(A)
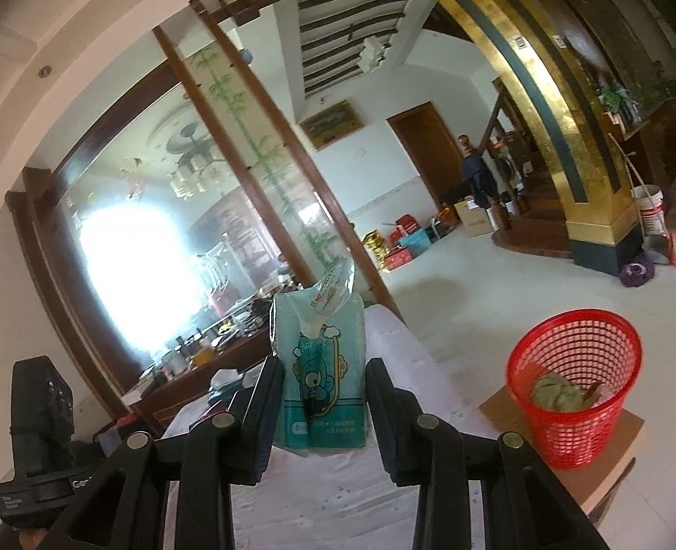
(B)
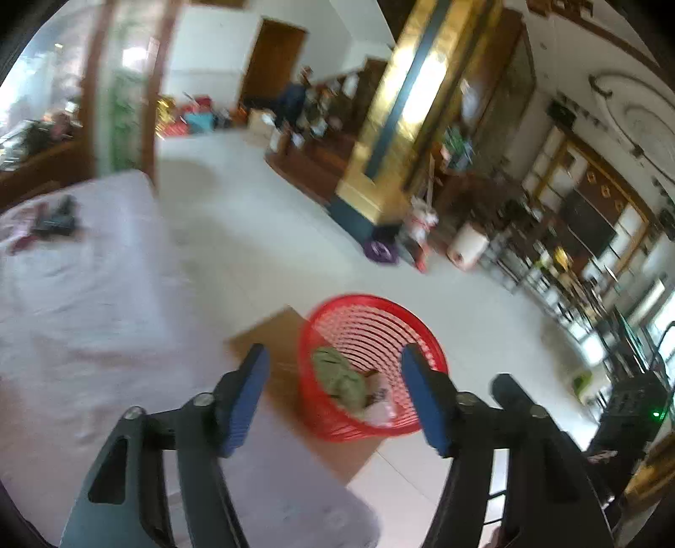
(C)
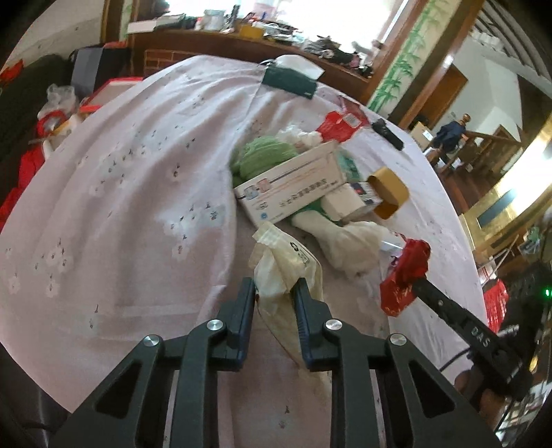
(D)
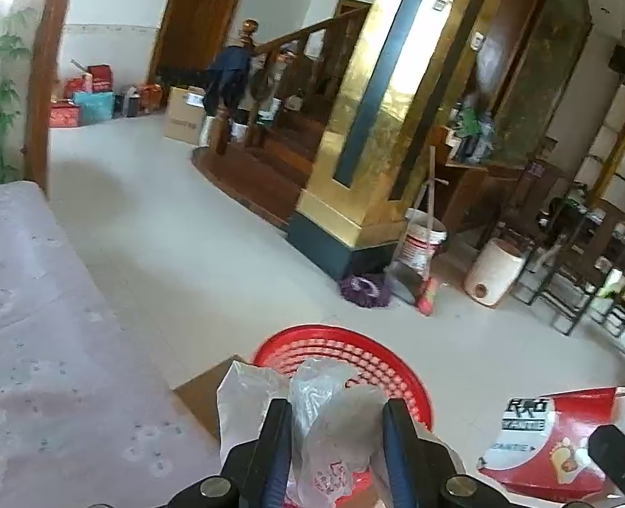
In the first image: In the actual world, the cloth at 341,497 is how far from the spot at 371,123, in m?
5.05
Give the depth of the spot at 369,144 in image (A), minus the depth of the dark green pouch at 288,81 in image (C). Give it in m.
4.05
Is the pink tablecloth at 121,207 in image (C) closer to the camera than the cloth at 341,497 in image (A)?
yes
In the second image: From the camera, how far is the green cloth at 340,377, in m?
0.35
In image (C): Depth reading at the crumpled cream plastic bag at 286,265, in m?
0.10
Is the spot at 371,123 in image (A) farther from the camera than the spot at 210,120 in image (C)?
yes
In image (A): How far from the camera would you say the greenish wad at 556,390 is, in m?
0.32
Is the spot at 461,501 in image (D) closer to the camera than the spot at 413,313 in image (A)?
yes
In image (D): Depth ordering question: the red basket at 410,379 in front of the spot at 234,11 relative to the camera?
yes
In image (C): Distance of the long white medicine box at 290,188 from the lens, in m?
0.21
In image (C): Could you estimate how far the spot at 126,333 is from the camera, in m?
0.13
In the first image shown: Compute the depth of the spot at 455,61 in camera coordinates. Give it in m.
3.91
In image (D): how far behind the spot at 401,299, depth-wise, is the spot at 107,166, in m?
0.46
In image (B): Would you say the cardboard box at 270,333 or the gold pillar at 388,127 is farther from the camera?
gold pillar
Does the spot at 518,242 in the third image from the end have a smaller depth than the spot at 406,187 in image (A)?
yes
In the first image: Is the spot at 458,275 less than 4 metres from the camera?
yes
